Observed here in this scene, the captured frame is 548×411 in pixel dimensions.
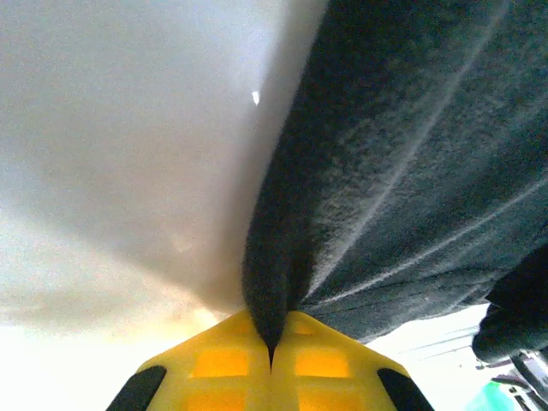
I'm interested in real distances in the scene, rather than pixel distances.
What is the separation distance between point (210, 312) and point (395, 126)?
0.067 meters

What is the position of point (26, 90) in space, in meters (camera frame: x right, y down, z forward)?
(-0.031, -0.015, 0.042)

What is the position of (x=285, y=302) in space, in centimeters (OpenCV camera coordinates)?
(0.5, 2.5, 9.0)

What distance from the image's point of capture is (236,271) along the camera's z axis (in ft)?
0.275

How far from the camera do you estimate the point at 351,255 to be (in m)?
0.103

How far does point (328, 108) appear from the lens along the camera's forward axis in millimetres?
62

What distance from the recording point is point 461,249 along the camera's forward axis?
135mm

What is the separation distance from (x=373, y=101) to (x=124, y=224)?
52 mm

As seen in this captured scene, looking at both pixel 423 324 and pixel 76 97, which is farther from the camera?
pixel 423 324

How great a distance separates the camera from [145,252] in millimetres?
68

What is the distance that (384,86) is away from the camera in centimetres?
6.2

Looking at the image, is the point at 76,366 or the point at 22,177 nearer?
the point at 22,177

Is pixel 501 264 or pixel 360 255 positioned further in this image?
pixel 501 264

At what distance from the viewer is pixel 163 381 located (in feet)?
0.194

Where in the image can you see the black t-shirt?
[410,171]

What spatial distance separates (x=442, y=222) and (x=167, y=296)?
84 millimetres

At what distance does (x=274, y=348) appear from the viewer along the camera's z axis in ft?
0.234

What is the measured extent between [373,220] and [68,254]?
0.075 metres
